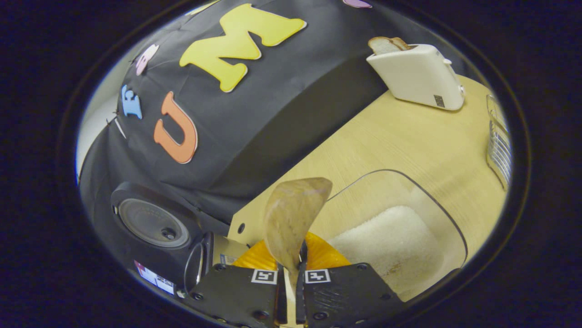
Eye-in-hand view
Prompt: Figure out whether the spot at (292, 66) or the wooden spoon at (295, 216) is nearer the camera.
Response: The wooden spoon at (295, 216).

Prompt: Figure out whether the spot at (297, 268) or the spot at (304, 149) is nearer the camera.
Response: The spot at (297, 268).

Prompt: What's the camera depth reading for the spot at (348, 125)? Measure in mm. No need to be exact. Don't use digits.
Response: Four hundred twenty-nine millimetres.

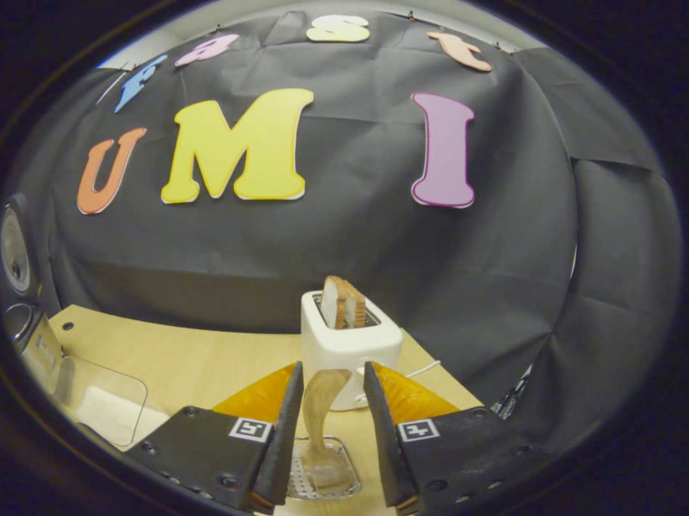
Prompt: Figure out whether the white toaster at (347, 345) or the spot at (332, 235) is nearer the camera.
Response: The white toaster at (347, 345).

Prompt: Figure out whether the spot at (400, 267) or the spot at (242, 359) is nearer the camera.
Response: The spot at (242, 359).

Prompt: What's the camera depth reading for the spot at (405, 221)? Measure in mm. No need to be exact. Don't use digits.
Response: Four hundred fifty-two millimetres.

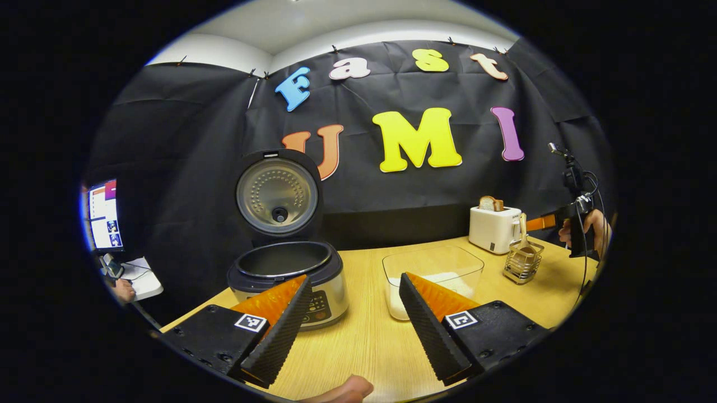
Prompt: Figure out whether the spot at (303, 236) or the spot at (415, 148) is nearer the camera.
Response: The spot at (303, 236).

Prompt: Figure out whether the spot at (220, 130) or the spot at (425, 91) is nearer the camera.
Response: The spot at (425, 91).

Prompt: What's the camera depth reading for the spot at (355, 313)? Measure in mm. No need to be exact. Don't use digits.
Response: Two hundred ninety-seven millimetres.

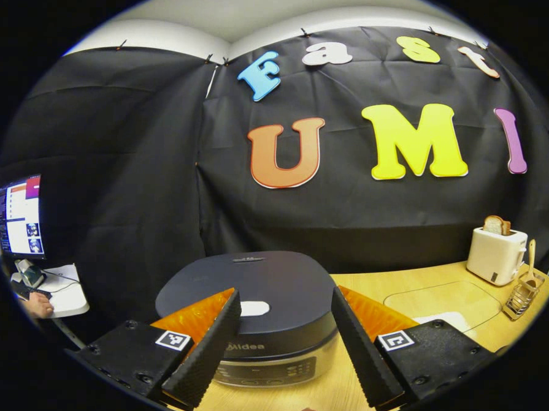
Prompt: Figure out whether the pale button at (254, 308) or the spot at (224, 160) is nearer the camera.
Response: The pale button at (254, 308).

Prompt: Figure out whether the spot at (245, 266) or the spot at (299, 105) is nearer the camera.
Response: The spot at (245, 266).

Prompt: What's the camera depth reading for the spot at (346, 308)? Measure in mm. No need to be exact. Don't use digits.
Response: One hundred three millimetres.

